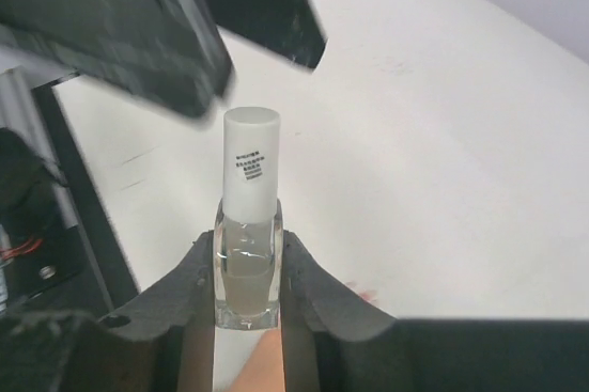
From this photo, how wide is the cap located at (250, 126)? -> 15mm
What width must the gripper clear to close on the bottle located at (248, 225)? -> Looks like 19mm.
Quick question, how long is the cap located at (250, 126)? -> It's 31mm long.
